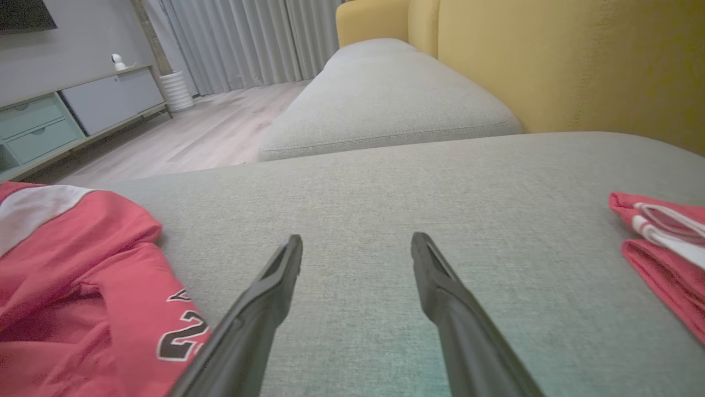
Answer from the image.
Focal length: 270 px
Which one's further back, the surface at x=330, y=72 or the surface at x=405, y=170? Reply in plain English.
The surface at x=330, y=72 is the farther one.
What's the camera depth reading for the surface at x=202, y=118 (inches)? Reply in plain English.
95.3 inches from the camera.
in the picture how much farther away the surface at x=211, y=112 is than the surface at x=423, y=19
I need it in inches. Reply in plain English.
It's 42.7 inches deeper.
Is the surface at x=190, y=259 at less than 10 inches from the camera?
Yes.
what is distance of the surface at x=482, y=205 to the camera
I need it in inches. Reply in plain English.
Estimated at 8.6 inches.
